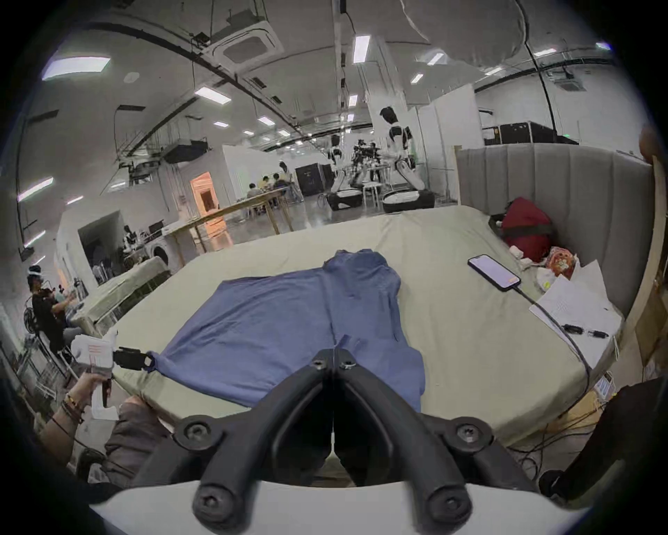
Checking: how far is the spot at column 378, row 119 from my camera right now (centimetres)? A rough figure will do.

466 centimetres

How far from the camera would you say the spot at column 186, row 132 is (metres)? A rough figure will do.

5.11 metres

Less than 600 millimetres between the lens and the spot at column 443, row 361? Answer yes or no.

yes

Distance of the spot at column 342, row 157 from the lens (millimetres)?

3444 millimetres

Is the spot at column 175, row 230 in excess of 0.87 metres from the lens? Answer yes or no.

yes

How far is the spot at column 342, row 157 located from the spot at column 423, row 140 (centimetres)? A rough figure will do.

169 centimetres

